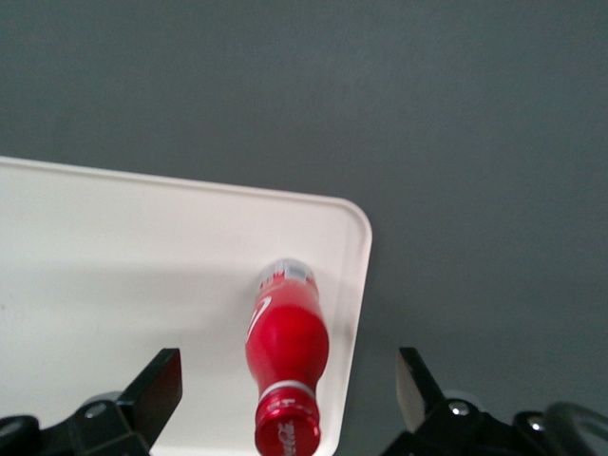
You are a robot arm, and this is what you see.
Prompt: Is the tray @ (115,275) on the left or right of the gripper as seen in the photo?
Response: Left

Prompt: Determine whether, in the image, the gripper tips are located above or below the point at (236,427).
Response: Above

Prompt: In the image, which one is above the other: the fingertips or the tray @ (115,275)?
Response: The tray @ (115,275)

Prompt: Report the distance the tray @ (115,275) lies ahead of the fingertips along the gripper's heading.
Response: Approx. 14.1 centimetres

